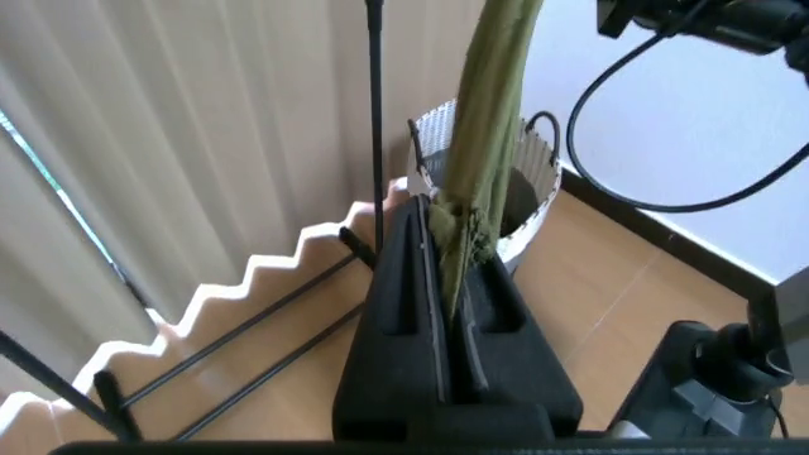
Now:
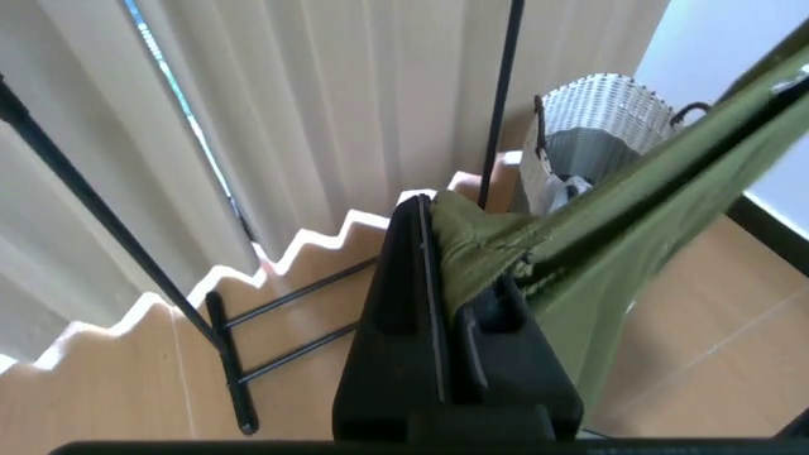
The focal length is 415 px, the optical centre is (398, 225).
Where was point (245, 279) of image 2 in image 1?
[142, 350]
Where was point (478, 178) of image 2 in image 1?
[372, 206]
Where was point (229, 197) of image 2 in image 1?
[111, 263]
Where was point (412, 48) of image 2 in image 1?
[287, 90]
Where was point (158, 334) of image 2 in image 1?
[34, 438]
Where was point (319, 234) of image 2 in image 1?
[221, 286]
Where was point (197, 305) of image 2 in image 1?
[86, 390]
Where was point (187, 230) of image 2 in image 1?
[62, 308]
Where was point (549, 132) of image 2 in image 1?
[428, 152]
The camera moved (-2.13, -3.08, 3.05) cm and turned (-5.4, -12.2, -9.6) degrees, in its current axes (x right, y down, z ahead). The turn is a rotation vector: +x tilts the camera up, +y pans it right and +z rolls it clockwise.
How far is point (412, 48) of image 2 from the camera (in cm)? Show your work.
Same point in image 1: (287, 90)
Lens distortion: small
Corrected for the turn = (287, 90) rotated by (5.4, 12.2, 9.6) degrees = (402, 40)
Shift in x = 402 − 412 = -10 px
Pixels from centre = 402 − 398 = 4 px
Depth = (focal length × move right − pixels from centre × move ahead) ÷ shift = (415 × (-2.13) − 4 × 3.05) ÷ (-10) = (-883.95 − 12.2) ÷ (-10) = -896.15 ÷ (-10) = 89.6 cm
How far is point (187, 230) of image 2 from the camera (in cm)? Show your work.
Same point in image 1: (62, 308)
Lens distortion: small
Corrected for the turn = (62, 308) rotated by (5.4, 12.2, 9.6) degrees = (186, 218)
Shift in y = 218 − 230 = -12 px
Pixels from centre = 218 − 225 = -7 px
Depth = (focal length × move down − pixels from centre × move ahead) ÷ shift = (415 × (-3.08) − (-7) × 3.05) ÷ (-12) = (-1278.2 − (-21.35)) ÷ (-12) = -1256.85 ÷ (-12) = 104.7 cm
